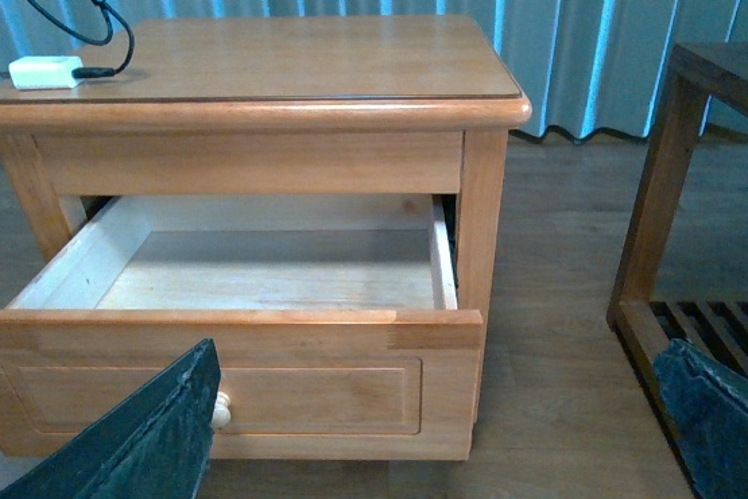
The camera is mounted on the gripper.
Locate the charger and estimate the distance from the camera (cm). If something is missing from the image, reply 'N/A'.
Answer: [43, 72], 45.9 centimetres
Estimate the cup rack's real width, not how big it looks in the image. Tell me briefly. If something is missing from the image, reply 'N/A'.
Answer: N/A
